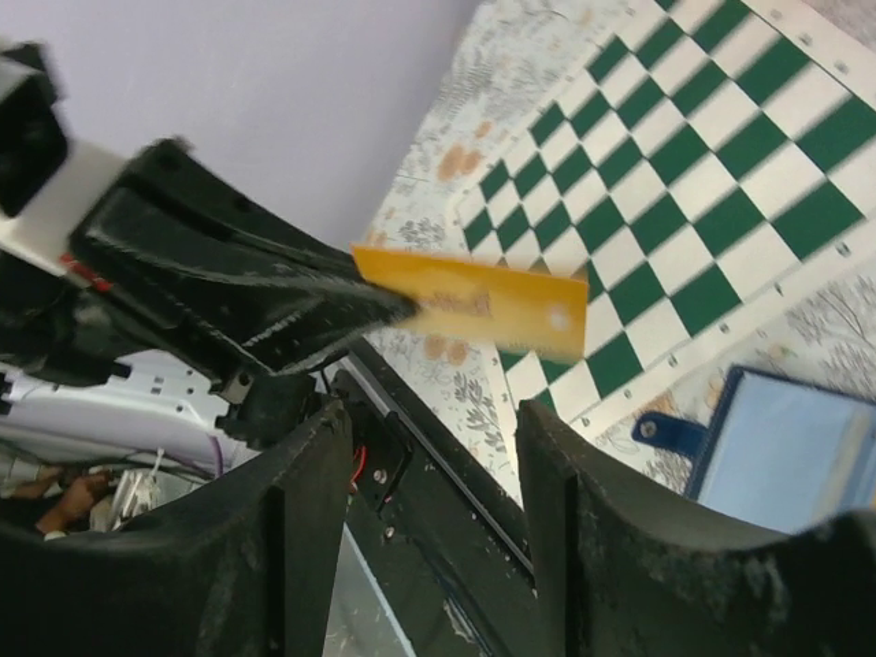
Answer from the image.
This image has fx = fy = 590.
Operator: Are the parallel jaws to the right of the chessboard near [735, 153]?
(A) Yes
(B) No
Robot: B
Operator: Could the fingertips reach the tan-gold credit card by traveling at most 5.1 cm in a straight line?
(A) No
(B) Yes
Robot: A
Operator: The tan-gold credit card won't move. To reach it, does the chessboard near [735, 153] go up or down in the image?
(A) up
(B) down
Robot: B
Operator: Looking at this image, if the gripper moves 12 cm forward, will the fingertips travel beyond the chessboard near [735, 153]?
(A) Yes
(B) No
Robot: B
